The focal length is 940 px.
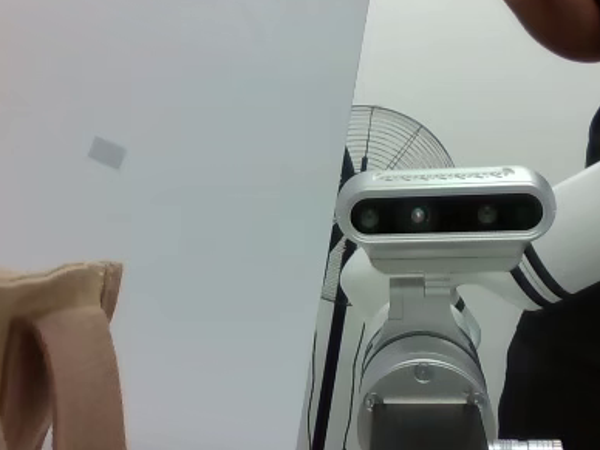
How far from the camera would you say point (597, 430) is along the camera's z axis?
0.854m

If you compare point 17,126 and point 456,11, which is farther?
point 456,11

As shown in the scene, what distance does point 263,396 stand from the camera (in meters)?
0.835

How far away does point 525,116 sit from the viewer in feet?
7.962

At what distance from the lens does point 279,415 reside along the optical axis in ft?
2.740

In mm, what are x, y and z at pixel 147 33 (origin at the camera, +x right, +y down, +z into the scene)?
(-133, -167, 819)

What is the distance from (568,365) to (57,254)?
47.7 centimetres

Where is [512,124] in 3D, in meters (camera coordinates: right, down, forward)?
(0.541, -0.256, 2.429)

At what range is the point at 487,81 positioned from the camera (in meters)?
2.421

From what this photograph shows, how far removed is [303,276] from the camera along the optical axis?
2.715 ft

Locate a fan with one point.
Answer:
[396,155]

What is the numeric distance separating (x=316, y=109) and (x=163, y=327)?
23.6cm

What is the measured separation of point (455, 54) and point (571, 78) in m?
0.295

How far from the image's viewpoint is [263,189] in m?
0.824

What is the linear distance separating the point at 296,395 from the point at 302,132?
0.233 meters

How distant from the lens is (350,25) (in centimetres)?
81.3

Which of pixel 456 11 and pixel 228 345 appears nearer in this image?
pixel 228 345

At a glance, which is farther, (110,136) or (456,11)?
(456,11)
